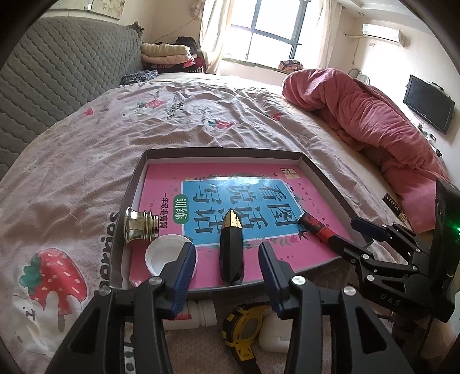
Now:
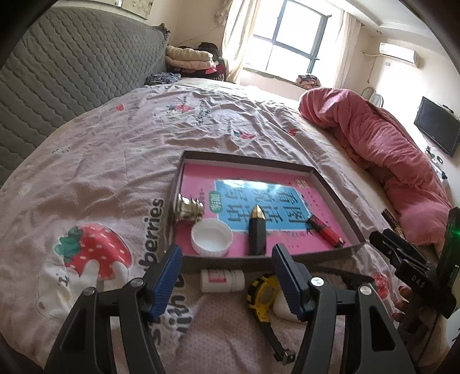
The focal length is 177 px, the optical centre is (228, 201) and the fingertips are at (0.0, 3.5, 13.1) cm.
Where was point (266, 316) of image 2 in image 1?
[250, 351]
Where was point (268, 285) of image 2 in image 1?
[249, 318]
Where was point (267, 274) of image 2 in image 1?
[246, 305]
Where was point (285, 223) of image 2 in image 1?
[270, 228]
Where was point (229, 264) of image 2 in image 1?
[194, 294]
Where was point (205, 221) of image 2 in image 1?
[162, 239]
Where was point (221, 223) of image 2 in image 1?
[183, 239]
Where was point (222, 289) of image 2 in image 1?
[188, 326]
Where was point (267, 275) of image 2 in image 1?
[247, 306]
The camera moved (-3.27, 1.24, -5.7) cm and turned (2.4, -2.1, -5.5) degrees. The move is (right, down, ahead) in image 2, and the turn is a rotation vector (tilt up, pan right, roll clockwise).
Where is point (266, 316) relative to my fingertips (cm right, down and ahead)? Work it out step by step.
Same point in image 1: (250, 351)
Lens distortion: too large to triangulate
Estimated depth ≈ 16.7 cm
Right of the camera ≈ 4.3 cm
Down from the camera ≈ 13.1 cm
Offset = (right, down, depth) - fingertips = (4.3, 13.1, 16.7) - (0.0, 3.5, 13.1) = (4.3, 9.6, 3.6) cm
Would the fingertips close on that exact spot? no
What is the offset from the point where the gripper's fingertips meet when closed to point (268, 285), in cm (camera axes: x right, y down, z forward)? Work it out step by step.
Same point in image 1: (249, 318)
Lens distortion: too large to triangulate
Estimated depth ≈ 18.0 cm
Right of the camera ≈ 4.5 cm
Down from the camera ≈ 9.5 cm
Offset = (right, down, depth) - fingertips = (4.5, 9.5, 18.0) - (0.0, 3.5, 13.1) = (4.5, 6.0, 4.9) cm
Would the fingertips close on that exact spot? no
